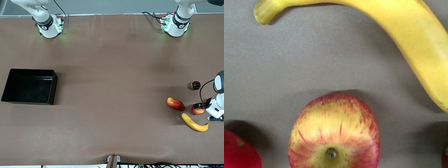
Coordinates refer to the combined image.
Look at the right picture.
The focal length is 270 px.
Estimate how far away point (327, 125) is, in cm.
18.2
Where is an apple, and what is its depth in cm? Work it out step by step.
Pixel: (334, 143)
Opposite edges: (288, 144), (379, 144)
Span in the image = 379 − 288 = 91 px
True span ≈ 6.4 cm
Distance = focal length × true span ÷ span in the image = 270 × 6.4 ÷ 91 = 19.0 cm
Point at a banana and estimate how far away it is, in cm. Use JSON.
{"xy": [389, 21], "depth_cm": 19.2}
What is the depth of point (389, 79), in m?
0.236
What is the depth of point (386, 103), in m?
0.241
